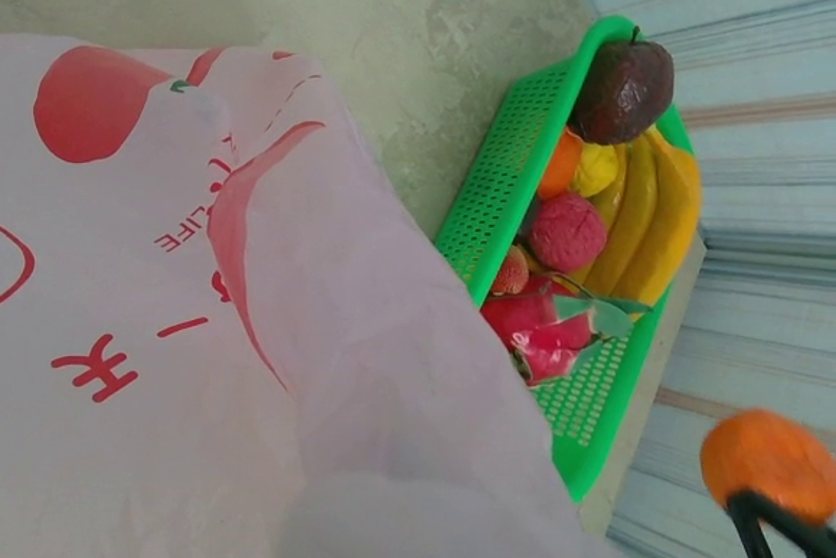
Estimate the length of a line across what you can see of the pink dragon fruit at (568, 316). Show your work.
Actual span: about 8.1 cm
Edges: (542, 276), (594, 355)
Span in the image = sqrt((594 - 542)^2 + (355 - 276)^2) = 95 px
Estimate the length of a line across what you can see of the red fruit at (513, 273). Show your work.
Actual span: about 3.3 cm
Edges: (505, 293), (523, 253)
Span in the image = sqrt((523 - 505)^2 + (293 - 253)^2) = 44 px
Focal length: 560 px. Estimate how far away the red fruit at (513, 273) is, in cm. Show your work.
Distance from the camera = focal length * actual span / span in the image = 560 * 3.3 / 44 = 42.0 cm
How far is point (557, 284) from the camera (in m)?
0.458
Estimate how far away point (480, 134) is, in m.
0.497
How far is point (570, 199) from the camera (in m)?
0.472
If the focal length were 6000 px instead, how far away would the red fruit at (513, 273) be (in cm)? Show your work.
Distance from the camera = focal length * actual span / span in the image = 6000 * 3.3 / 44 = 450.0 cm
